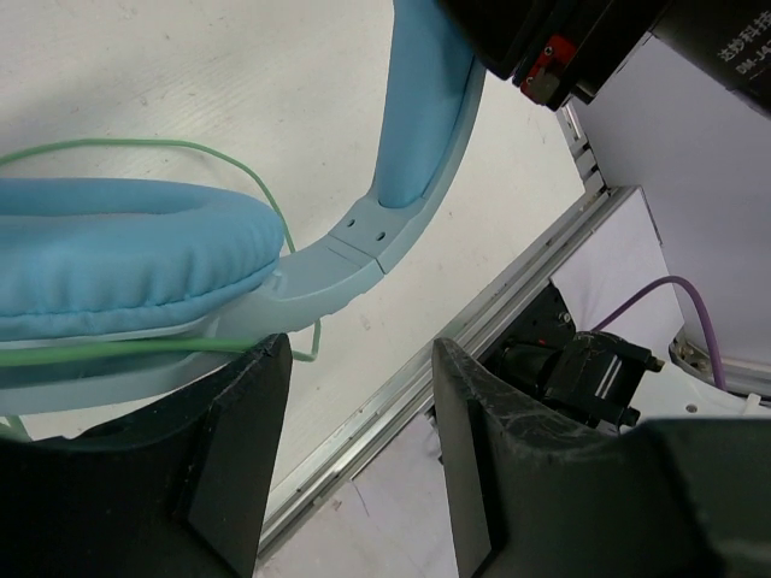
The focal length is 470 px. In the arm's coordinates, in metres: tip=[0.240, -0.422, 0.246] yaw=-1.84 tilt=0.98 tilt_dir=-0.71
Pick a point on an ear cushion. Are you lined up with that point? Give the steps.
Ear cushion: pixel (121, 259)
Going straight down, the gripper lands at: (202, 308)
Offset right in the image ≈ -0.067 m
Offset up in the image ≈ 0.026 m
Image right, in the arm's axes = (cos(yaw), sin(yaw)) = (cos(-1.84), sin(-1.84)) = (-0.266, -0.964)
Image up, in the arm's axes = (-sin(yaw), cos(yaw)) = (0.964, -0.266)
Move = offset right · image right + offset up · image up = -0.067 · (-0.266, -0.964) + 0.026 · (0.964, -0.266) = (0.043, 0.058) m
Goal = tip + move = (0.240, -0.422) + (0.043, 0.058) = (0.283, -0.364) m
Distance to move = √(0.043² + 0.058²) = 0.072 m
Lined up (within 0.02 m)? 0.072 ≥ 0.02, so no
